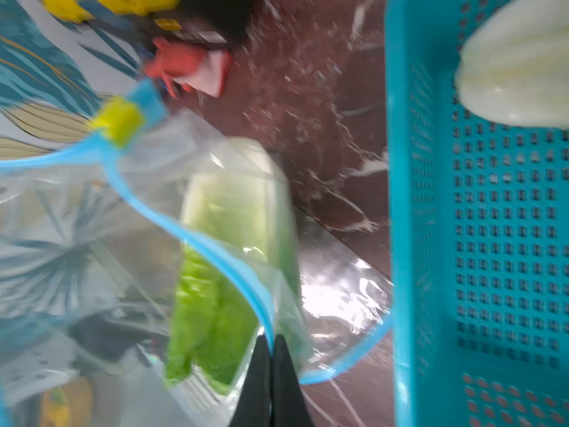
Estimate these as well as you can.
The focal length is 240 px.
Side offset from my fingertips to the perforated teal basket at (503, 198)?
right: 21.8 cm
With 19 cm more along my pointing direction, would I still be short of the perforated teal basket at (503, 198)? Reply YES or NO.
NO
